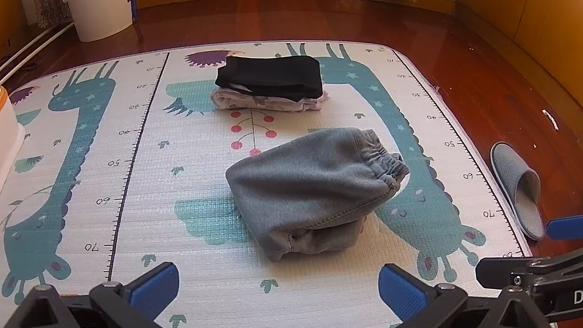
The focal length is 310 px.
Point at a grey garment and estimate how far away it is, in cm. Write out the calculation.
Location: (306, 194)
Edges: (245, 222), (402, 162)
Size in pixels = sqrt((402 - 245)^2 + (222 - 162)^2) = 168 px
True size ≈ 25.4 cm
Distance = focal length * true size / size in pixels = 310 * 25.4 / 168 = 46.9 cm
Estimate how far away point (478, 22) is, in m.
1.218
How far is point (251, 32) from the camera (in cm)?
102.8
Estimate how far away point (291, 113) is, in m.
0.705
